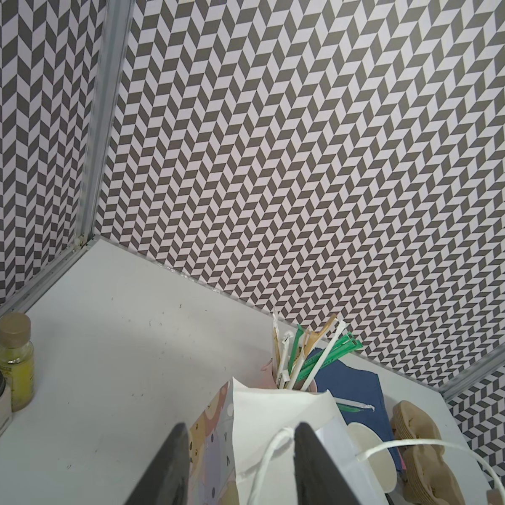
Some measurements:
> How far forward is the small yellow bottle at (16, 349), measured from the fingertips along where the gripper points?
About 185mm, forward only.
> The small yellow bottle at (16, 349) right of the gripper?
No.
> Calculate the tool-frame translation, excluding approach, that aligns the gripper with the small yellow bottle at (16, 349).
Move the gripper 242mm left and 130mm down.
